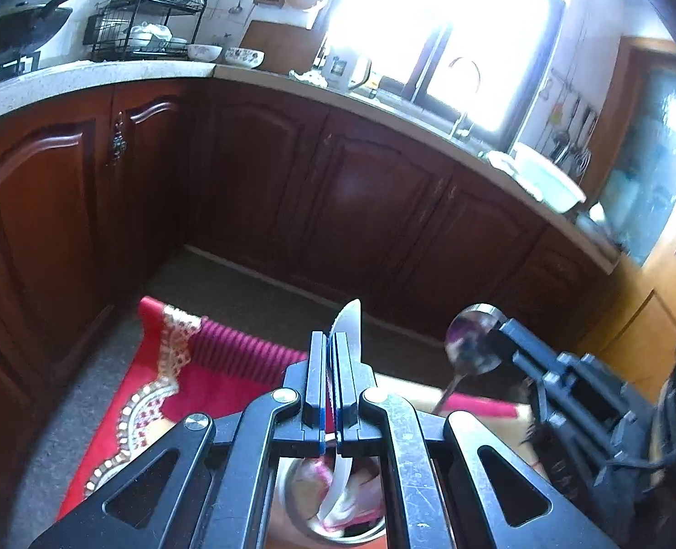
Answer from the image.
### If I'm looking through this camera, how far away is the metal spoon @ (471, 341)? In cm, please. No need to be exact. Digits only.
15

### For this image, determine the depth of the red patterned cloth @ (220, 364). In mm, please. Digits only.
267

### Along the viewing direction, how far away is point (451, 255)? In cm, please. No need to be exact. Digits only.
92

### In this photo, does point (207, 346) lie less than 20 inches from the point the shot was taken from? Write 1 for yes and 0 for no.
1

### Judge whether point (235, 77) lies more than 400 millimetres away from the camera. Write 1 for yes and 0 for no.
1

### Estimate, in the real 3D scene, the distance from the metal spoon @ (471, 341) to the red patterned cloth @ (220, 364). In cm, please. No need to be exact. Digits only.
24

